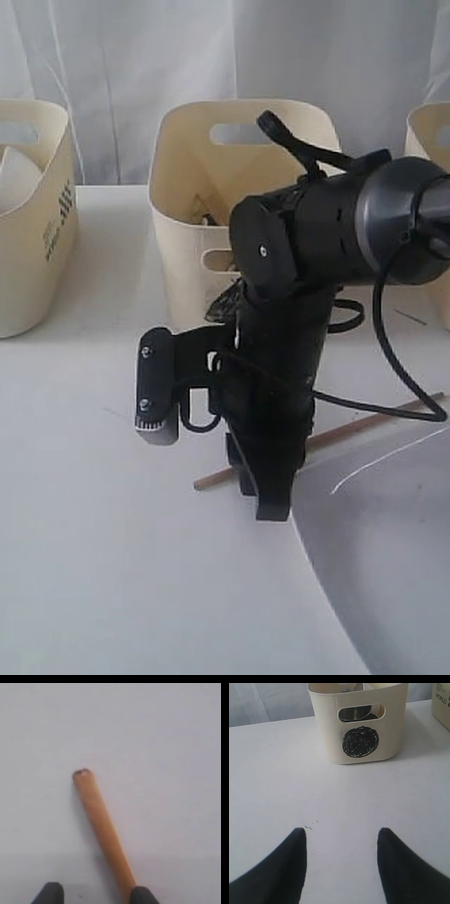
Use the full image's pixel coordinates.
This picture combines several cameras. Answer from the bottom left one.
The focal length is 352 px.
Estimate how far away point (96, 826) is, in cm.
12.7
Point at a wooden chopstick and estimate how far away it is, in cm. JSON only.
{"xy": [101, 825], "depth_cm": 12.7}
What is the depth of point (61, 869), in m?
0.132
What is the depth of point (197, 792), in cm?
12.9
